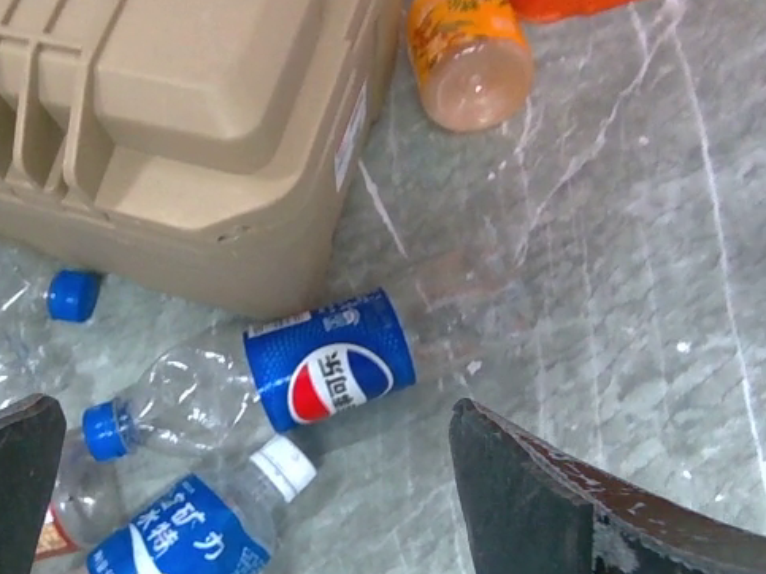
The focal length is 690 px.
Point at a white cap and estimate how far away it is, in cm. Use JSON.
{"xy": [281, 460], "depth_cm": 34.6}
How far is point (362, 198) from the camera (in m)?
0.425
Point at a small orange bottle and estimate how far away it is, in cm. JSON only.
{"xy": [473, 64], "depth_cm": 37.1}
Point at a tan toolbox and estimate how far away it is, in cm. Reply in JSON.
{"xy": [103, 102], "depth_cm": 21.2}
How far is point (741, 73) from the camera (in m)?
0.417
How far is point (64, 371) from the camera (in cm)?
41.5
